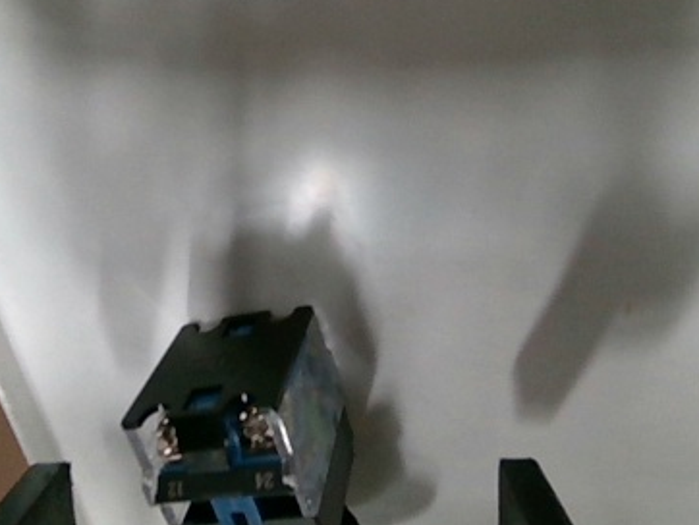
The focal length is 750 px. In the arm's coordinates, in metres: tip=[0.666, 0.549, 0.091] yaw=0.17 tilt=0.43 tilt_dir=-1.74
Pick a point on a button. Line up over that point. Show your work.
Button: pixel (255, 464)
Going straight down, the gripper lands at: (285, 477)
Offset right in the image ≈ 0.001 m
Offset up in the image ≈ 0.030 m
Image right, in the arm's axes = (cos(yaw), sin(yaw)) = (cos(0.17), sin(0.17)) = (0.986, 0.169)
Image up, in the arm's axes = (-sin(yaw), cos(yaw)) = (-0.169, 0.986)
Move = offset right × image right + offset up × image up = 0.001 × (0.986, 0.169) + 0.030 × (-0.169, 0.986) = (-0.004, 0.030) m
Goal = tip + move = (0.666, 0.549) + (-0.004, 0.030) = (0.662, 0.579) m
Length of the move = √((-0.004)² + 0.030²) = 0.030 m
Lined up before the move (within 0.02 m)? 0.030 ≥ 0.02, so no
